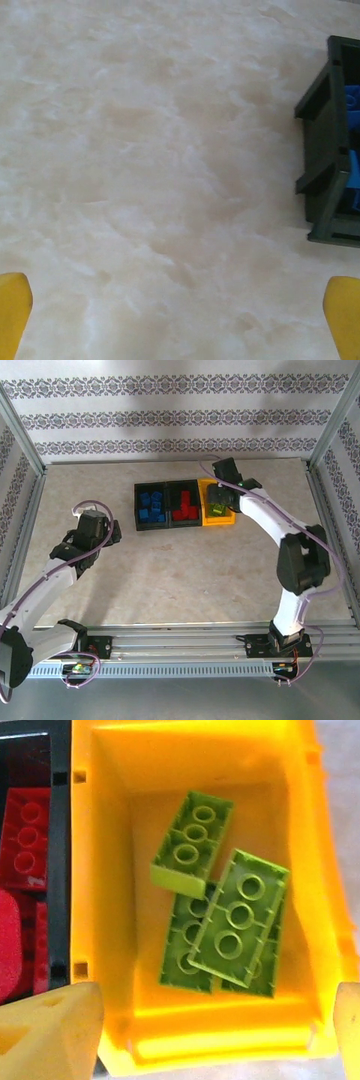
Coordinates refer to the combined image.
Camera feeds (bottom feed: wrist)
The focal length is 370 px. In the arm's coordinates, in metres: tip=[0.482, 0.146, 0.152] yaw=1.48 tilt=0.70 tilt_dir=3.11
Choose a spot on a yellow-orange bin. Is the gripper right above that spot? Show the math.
Yellow-orange bin: at (100, 867)
Where the gripper would land: (225, 978)
Error right in the image ≈ -0.058 m
Error up in the image ≈ 0.052 m
Image right, in the arm's axes = (cos(yaw), sin(yaw)) = (cos(1.48), sin(1.48)) = (0.091, 0.996)
Image up, in the arm's axes = (-sin(yaw), cos(yaw)) = (-0.996, 0.091)
Move = error right × image right + error up × image up = -0.058 × (0.091, 0.996) + 0.052 × (-0.996, 0.091) = (-0.057, -0.053) m
Target = tip + move = (0.482, 0.146) + (-0.057, -0.053) = (0.425, 0.093) m
Distance to move = √((-0.057)² + (-0.053)²) = 0.078 m
Lined up (within 0.02 m)? 0.078 ≥ 0.02, so no
